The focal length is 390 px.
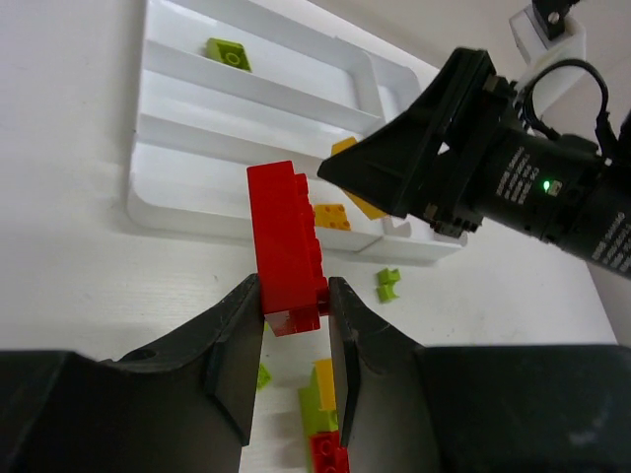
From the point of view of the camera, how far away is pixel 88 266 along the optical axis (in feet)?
0.853

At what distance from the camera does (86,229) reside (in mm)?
268

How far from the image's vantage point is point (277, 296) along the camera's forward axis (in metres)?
0.133

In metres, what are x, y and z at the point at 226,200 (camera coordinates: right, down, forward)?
(-0.079, -0.036, 0.336)

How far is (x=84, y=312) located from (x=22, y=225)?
7.0 cm

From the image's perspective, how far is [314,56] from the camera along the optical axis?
1.567 feet

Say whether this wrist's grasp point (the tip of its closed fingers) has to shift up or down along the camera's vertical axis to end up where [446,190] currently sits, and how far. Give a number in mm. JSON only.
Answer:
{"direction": "up", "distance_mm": 47}

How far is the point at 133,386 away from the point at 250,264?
0.934 feet

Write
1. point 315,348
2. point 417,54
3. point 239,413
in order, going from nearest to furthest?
1. point 239,413
2. point 315,348
3. point 417,54

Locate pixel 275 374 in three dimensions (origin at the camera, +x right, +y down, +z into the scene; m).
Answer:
(-0.033, 0.104, 0.300)

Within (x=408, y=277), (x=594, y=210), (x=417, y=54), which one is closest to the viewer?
(x=594, y=210)

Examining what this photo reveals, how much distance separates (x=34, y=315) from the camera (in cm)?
23.4

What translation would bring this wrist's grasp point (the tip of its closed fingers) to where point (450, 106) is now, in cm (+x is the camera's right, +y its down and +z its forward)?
(7.9, -9.0, 6.1)

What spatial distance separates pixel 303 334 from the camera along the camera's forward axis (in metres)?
0.328

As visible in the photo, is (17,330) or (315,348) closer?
(17,330)

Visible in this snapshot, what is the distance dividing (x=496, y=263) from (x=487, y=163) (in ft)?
1.131

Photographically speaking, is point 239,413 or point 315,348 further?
point 315,348

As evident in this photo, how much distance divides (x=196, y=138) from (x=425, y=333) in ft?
0.965

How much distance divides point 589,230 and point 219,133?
0.881ft

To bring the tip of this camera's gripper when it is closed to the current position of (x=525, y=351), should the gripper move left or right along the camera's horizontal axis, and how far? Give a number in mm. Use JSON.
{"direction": "right", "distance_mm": 24}

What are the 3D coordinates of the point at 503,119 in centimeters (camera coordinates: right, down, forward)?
(10.7, -7.0, 22.0)

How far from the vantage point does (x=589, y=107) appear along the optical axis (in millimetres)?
759

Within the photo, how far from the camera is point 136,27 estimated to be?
35.9 centimetres

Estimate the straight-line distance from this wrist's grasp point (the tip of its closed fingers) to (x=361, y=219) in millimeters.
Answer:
272

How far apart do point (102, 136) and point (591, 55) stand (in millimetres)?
823

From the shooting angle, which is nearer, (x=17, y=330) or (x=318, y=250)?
(x=318, y=250)

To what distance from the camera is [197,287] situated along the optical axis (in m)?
0.295
